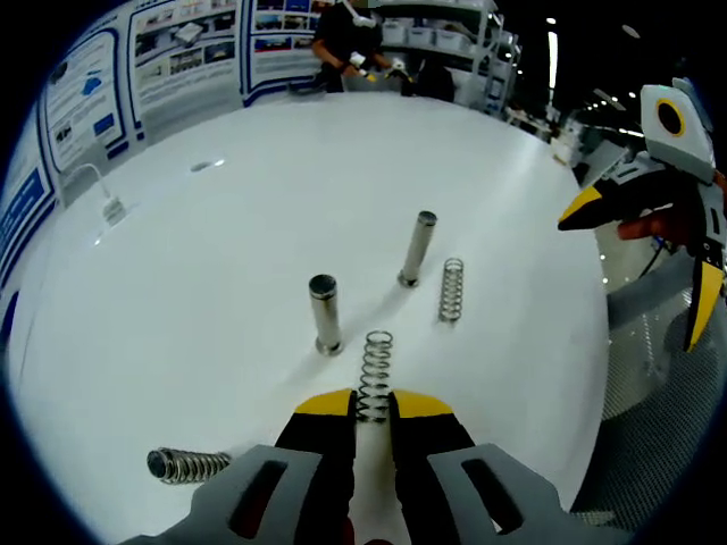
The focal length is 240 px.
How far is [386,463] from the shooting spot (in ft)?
0.317

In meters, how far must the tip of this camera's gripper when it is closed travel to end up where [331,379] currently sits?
0.027

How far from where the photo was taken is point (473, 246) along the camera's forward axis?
21.3 cm

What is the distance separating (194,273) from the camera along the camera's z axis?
0.164 meters

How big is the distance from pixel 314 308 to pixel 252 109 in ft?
3.117

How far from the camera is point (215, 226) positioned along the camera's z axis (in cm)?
20.3

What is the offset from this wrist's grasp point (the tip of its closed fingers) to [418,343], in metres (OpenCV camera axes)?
(0.028, -0.018, 0.030)

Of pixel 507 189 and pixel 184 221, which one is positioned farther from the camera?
pixel 507 189

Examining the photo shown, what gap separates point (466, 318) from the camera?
160 millimetres

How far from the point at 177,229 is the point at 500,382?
0.323m

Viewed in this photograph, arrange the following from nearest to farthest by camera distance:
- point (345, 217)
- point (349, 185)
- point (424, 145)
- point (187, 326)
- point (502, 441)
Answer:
point (502, 441) < point (187, 326) < point (345, 217) < point (349, 185) < point (424, 145)

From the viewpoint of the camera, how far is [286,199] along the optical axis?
0.784 ft

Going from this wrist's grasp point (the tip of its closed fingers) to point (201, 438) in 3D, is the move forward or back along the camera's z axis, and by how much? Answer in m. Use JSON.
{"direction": "back", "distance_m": 0.026}

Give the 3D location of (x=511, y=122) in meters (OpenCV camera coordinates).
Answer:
(3.110, -3.387, 3.722)

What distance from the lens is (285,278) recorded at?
0.557 ft

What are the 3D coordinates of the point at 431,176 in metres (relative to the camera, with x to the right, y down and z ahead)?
(0.087, -0.141, 0.306)

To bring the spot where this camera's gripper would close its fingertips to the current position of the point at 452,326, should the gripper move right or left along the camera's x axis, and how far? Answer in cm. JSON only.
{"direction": "right", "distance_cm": 5.4}

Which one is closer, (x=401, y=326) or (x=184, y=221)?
(x=401, y=326)

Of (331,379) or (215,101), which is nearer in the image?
(331,379)

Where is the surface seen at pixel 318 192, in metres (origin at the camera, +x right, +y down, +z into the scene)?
(-0.055, -0.095, 0.250)

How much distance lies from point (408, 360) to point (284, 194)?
0.696 feet

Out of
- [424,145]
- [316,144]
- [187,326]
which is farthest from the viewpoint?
[424,145]

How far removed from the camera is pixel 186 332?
131 millimetres

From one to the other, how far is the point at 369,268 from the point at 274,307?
0.076 metres

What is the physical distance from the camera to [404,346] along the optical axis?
0.143 m

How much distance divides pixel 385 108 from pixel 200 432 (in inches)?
35.44

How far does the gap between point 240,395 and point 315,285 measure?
0.084 metres
